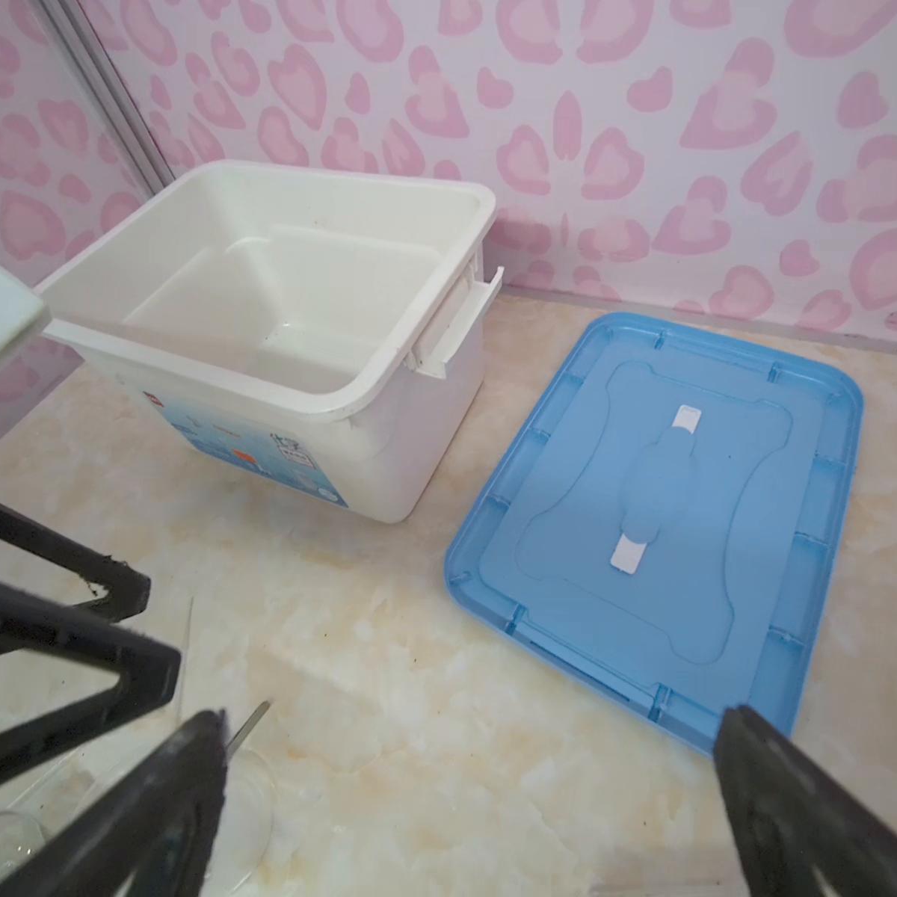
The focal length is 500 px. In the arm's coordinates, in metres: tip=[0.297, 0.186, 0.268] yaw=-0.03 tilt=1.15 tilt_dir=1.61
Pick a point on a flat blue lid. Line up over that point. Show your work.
Flat blue lid: pixel (671, 498)
Spot straight below the gripper: (532, 835)
Gap right in the picture ≈ 0.130 m
Gap up in the picture ≈ 0.202 m
Picture right, in the arm's axes = (cos(yaw), sin(yaw)) = (cos(-0.03), sin(-0.03)) = (1.000, -0.030)
Picture up, in the arm's axes = (-sin(yaw), cos(yaw)) = (0.030, 1.000)
Move = gap right · picture right + gap up · picture up = 0.130 · (1.000, -0.030) + 0.202 · (0.030, 1.000) = (0.136, 0.198) m
New position = tip + move = (0.297, 0.186) + (0.136, 0.198) = (0.433, 0.384) m
Length of the move = √(0.136² + 0.198²) = 0.240 m
Already lined up (within 0.02 m)? 0.240 ≥ 0.02, so no
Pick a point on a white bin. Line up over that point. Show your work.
White bin: pixel (422, 193)
Spot straight below the gripper: (532, 835)
Gap right in the picture ≈ -0.045 m
Gap up in the picture ≈ 0.387 m
Picture right, in the arm's axes = (cos(yaw), sin(yaw)) = (cos(-0.03), sin(-0.03)) = (1.000, -0.030)
Picture up, in the arm's axes = (-sin(yaw), cos(yaw)) = (0.030, 1.000)
Move = gap right · picture right + gap up · picture up = -0.045 · (1.000, -0.030) + 0.387 · (0.030, 1.000) = (-0.033, 0.388) m
New position = tip + move = (0.297, 0.186) + (-0.033, 0.388) = (0.264, 0.574) m
Length of the move = √((-0.033)² + 0.388²) = 0.389 m
Already lined up (within 0.02 m)? 0.389 ≥ 0.02, so no
